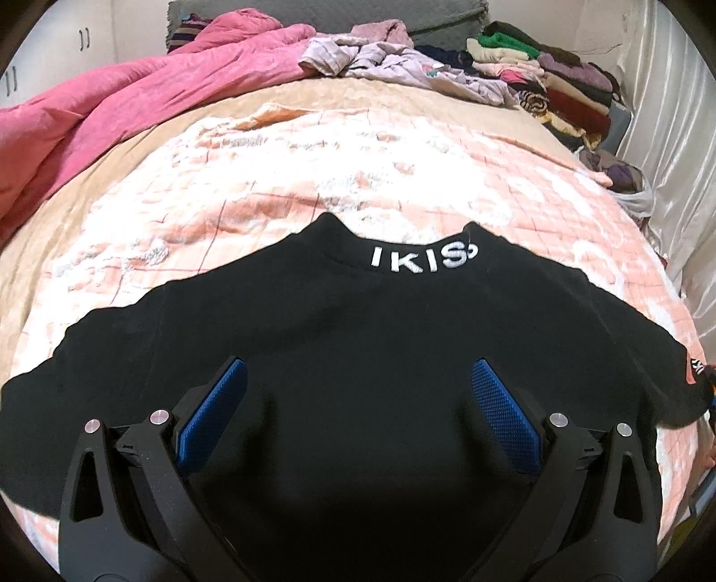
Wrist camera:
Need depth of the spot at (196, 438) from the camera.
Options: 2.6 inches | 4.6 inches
2.6 inches
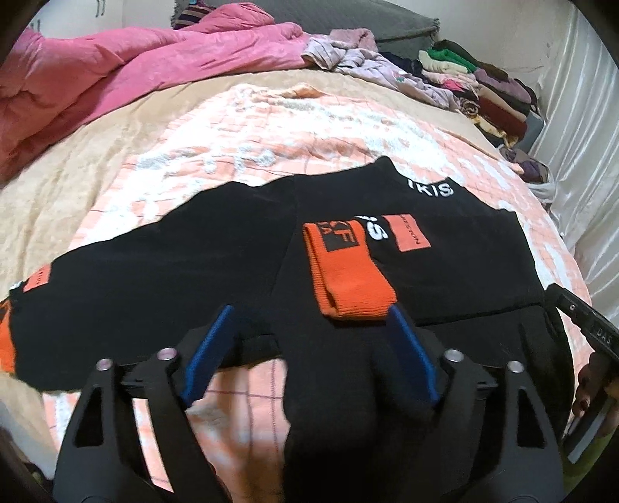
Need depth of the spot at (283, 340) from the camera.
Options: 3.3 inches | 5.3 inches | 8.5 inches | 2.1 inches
5.3 inches
